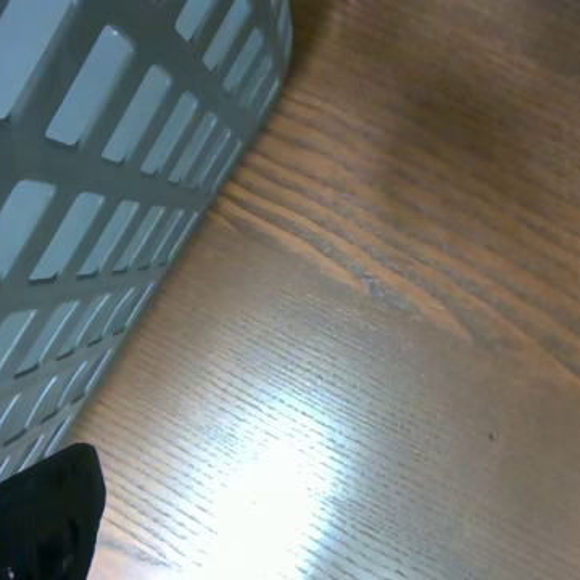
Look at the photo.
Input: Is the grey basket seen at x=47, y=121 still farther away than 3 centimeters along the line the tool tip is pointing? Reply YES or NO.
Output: YES.
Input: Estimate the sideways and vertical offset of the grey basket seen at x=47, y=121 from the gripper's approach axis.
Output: Left 6.6 centimeters, up 5.5 centimeters.
